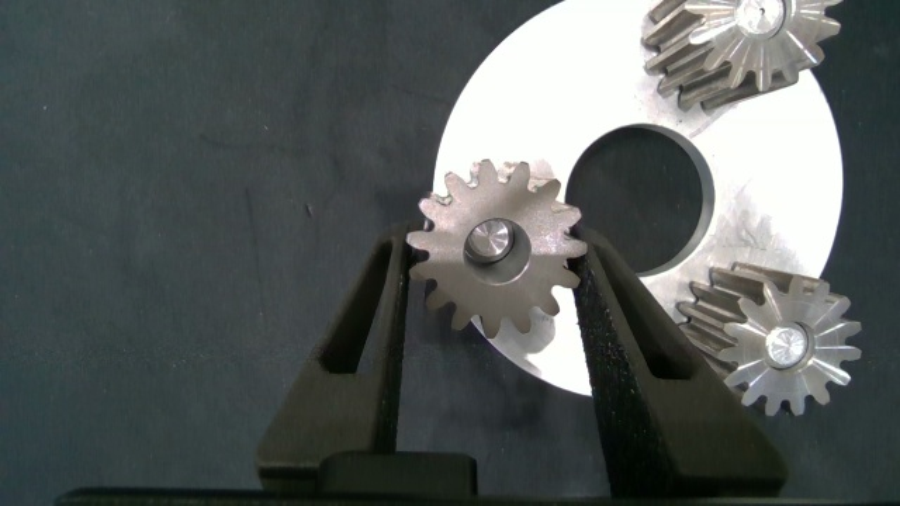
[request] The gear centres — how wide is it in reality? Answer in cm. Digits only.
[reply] 1.1
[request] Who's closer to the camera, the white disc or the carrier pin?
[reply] carrier pin
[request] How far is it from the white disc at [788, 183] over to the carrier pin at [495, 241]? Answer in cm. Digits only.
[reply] 10.7
